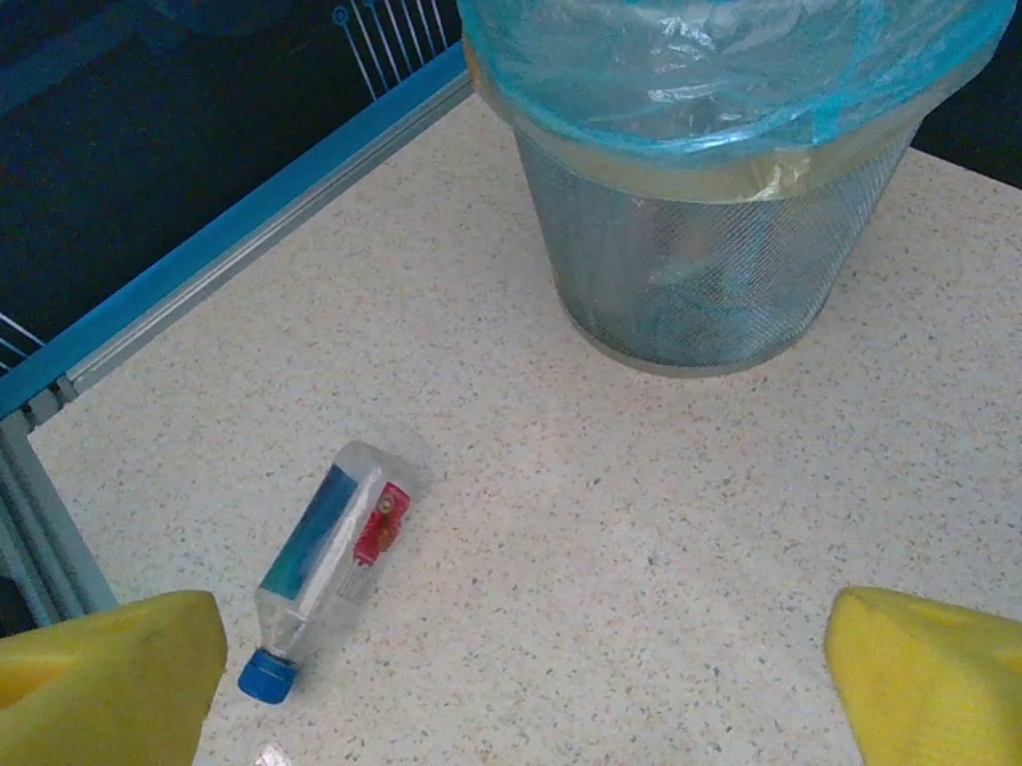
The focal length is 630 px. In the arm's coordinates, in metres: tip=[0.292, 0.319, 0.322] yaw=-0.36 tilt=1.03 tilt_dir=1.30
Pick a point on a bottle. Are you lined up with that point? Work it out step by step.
Bottle: at (353, 517)
Where the gripper would land if lowered vertically: (604, 737)
Gap right in the image: about -0.144 m
Gap up in the image: about 0.120 m
Image right, in the arm's axes = (cos(yaw), sin(yaw)) = (cos(-0.36), sin(-0.36)) = (0.936, -0.352)
Image up, in the arm's axes = (-sin(yaw), cos(yaw)) = (0.352, 0.936)
Move = gap right * image right + gap up * image up = -0.144 * (0.936, -0.352) + 0.120 * (0.352, 0.936) = (-0.093, 0.163) m
Goal = tip + move = (0.292, 0.319) + (-0.093, 0.163) = (0.199, 0.482) m
Length of the move = sqrt((-0.093)^2 + 0.163^2) = 0.188 m
Lined up (within 0.02 m)? 0.188 >= 0.02, so no
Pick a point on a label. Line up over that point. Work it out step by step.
Label: at (296, 559)
Where the gripper would land if lowered vertically: (604, 737)
Gap right in the image: about -0.177 m
Gap up in the image: about 0.096 m
Image right, in the arm's axes = (cos(yaw), sin(yaw)) = (cos(-0.36), sin(-0.36)) = (0.936, -0.352)
Image up, in the arm's axes = (-sin(yaw), cos(yaw)) = (0.352, 0.936)
Move = gap right * image right + gap up * image up = -0.177 * (0.936, -0.352) + 0.096 * (0.352, 0.936) = (-0.132, 0.152) m
Goal = tip + move = (0.292, 0.319) + (-0.132, 0.152) = (0.160, 0.471) m
Length of the move = sqrt((-0.132)^2 + 0.152^2) = 0.201 m
Lined up already (within 0.02 m)? 0.201 >= 0.02, so no
